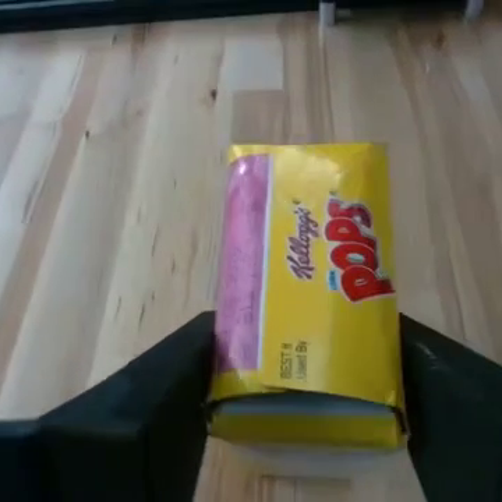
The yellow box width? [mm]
36 mm.
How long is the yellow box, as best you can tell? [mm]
67 mm.
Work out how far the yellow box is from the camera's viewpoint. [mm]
79 mm.
